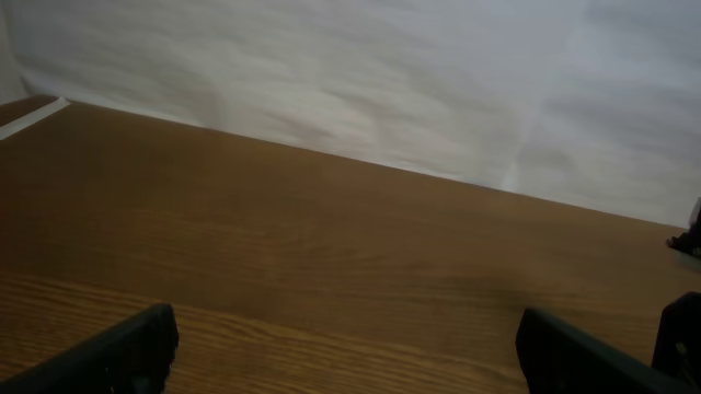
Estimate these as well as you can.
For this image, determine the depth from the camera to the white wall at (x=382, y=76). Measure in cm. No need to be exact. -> 57 centimetres.
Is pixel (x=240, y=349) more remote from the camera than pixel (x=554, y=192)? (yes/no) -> No.
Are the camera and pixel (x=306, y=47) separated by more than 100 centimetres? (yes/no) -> No.
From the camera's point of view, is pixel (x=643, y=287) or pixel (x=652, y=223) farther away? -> Pixel (x=652, y=223).
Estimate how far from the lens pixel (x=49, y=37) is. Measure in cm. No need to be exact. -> 58 centimetres.
